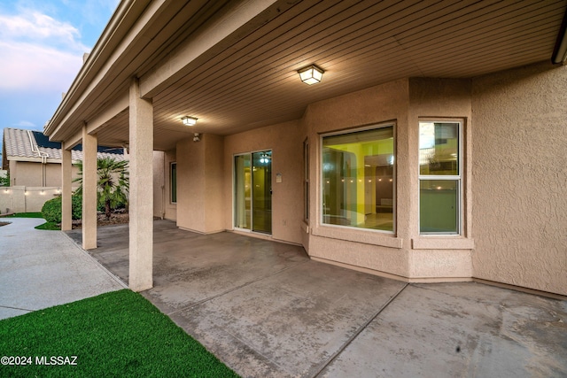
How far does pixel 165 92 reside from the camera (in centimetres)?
401

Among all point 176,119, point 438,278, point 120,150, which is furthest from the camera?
point 120,150

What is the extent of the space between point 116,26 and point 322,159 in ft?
11.1

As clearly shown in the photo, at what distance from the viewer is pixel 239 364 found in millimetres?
1861

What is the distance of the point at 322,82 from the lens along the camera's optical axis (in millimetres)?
3631

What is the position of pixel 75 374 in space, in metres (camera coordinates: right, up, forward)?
(-1.44, -1.29, 1.72)

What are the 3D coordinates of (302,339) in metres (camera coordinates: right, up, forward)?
(0.17, -1.34, 2.20)

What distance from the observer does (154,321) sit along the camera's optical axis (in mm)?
2408

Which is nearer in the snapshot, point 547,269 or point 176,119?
point 547,269

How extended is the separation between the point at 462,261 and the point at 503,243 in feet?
1.81

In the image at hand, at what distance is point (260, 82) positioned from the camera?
3631 mm

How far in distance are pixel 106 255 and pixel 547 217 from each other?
7.00 metres

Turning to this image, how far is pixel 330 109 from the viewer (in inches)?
169

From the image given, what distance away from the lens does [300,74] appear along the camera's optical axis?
127 inches

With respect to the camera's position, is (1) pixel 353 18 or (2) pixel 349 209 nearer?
(1) pixel 353 18

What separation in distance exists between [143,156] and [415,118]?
378 cm

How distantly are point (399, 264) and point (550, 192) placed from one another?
6.53ft

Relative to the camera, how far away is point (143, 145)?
3.26 meters

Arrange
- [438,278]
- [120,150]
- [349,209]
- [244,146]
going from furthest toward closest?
1. [120,150]
2. [244,146]
3. [349,209]
4. [438,278]

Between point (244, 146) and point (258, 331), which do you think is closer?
point (258, 331)

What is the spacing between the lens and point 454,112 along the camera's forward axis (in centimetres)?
353

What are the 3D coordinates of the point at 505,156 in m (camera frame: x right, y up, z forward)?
(2.96, 0.44, 3.30)

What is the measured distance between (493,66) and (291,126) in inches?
143
